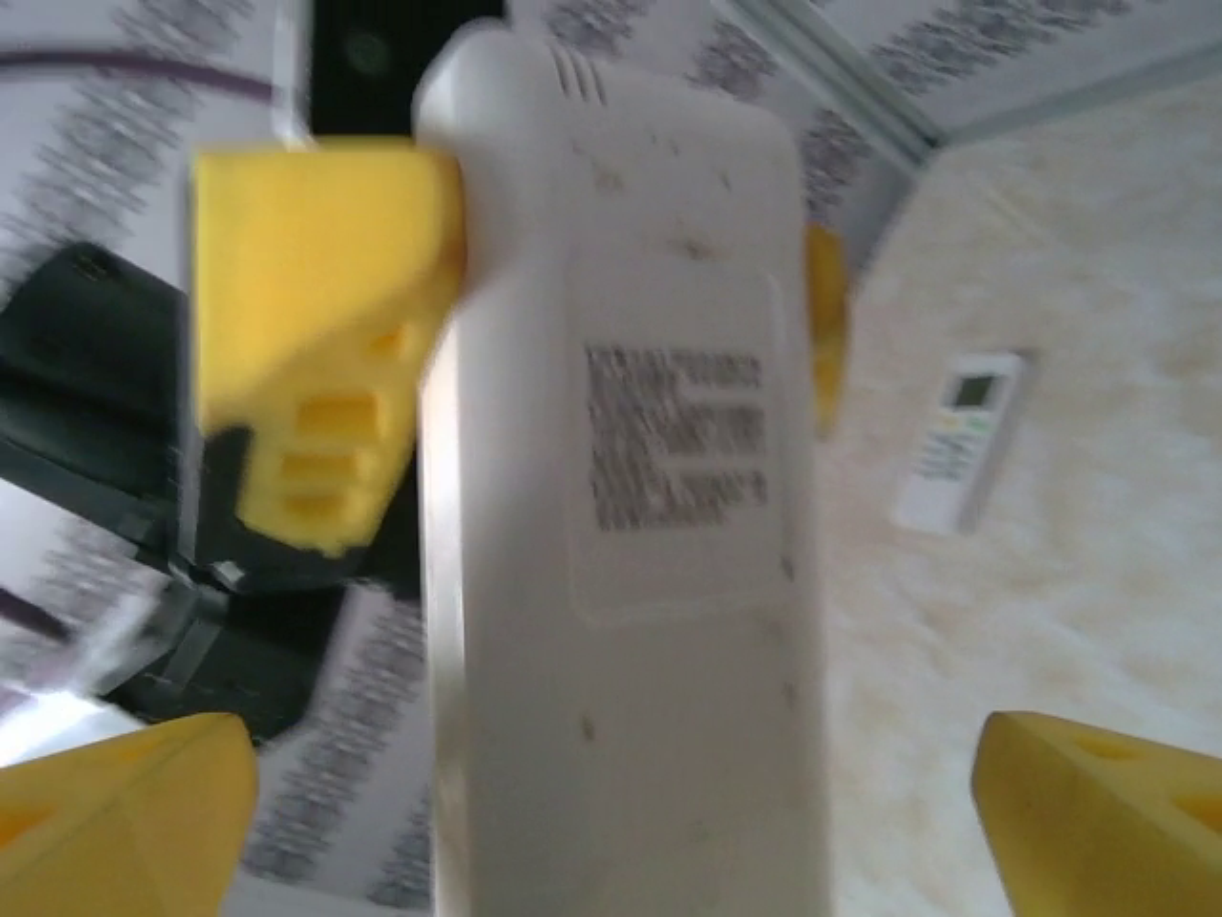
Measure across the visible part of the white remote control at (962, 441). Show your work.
True span: about 5.4 cm
Edge pixels: (926, 428), (998, 454)
Apparent span = sqrt((998 - 926)^2 + (454 - 428)^2) = 77 px
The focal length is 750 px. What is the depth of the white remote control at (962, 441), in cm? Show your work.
Distance from the camera = focal length * true span / apparent span = 750 * 5.4 / 77 = 52.6 cm
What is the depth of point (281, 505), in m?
0.10
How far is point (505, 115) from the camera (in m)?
0.08
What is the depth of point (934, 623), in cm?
46.3
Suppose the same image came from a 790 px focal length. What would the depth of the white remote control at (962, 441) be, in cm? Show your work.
Distance from the camera = focal length * true span / apparent span = 790 * 5.4 / 77 = 55.4 cm
